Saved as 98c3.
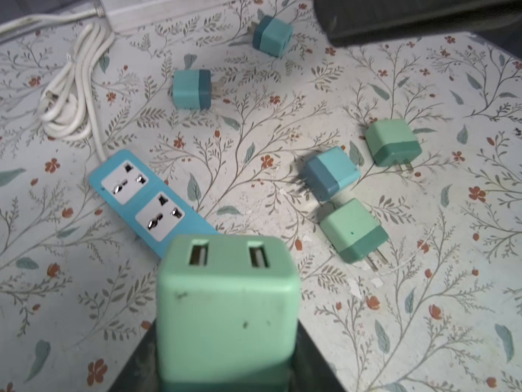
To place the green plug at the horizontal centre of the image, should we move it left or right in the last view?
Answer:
left
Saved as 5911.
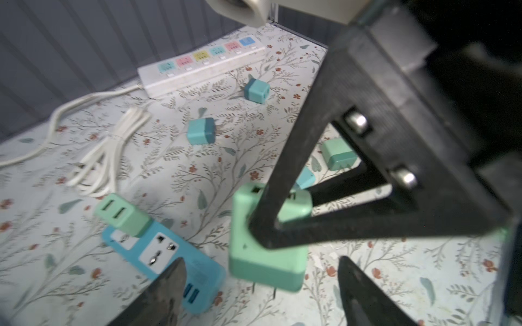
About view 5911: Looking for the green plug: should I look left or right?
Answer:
left
